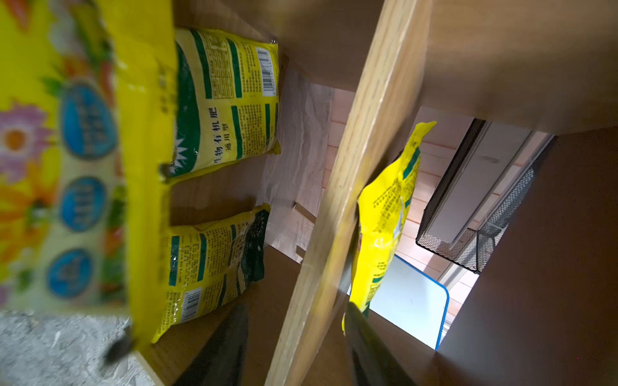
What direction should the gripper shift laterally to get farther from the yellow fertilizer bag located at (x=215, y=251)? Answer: right
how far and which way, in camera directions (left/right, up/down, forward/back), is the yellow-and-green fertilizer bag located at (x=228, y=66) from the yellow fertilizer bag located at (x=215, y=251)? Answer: right by 0.032 m, up by 0.145 m, back by 0.059 m
